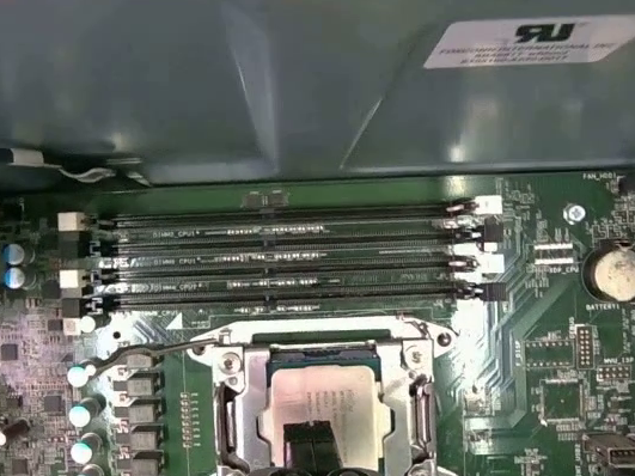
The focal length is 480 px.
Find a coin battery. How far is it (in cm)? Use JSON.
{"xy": [616, 273], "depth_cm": 17.5}
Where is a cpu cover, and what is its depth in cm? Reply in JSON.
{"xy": [236, 408], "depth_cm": 17.7}
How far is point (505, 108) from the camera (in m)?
0.107
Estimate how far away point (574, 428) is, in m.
0.182
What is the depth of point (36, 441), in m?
0.184
